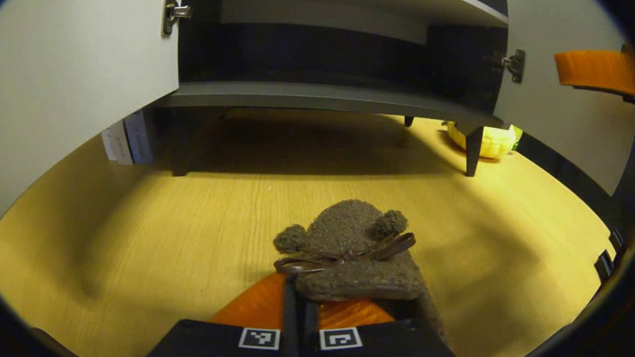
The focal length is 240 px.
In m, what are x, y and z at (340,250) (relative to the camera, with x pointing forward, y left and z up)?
(0.131, -0.014, -0.047)

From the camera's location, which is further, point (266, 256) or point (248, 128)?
point (248, 128)

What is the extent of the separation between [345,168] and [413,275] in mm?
243

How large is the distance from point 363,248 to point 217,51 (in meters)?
0.512

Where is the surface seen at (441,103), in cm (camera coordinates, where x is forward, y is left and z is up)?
(30.8, -19.1, 12.4)

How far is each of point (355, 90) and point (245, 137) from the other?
21.2 centimetres

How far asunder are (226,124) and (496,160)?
1.988 feet

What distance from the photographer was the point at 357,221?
149mm

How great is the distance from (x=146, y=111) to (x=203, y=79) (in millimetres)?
99

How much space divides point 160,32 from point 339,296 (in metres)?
0.259

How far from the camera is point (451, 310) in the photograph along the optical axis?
15.6 cm

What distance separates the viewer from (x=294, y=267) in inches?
4.73

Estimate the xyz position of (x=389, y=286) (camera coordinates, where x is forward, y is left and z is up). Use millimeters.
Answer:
(102, -36, -61)

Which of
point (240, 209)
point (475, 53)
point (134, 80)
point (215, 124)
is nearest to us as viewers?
point (134, 80)

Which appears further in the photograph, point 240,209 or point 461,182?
point 461,182

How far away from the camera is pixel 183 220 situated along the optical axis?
0.214m

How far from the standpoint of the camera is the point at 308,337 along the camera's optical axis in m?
0.073

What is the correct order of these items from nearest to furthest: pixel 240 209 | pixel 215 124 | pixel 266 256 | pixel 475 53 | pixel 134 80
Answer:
pixel 134 80 → pixel 266 256 → pixel 240 209 → pixel 475 53 → pixel 215 124

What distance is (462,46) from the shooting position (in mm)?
329

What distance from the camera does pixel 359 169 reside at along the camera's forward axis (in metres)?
0.344

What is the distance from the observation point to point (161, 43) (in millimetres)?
147

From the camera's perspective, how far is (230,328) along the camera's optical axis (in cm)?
6.8

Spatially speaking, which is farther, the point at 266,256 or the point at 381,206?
the point at 381,206
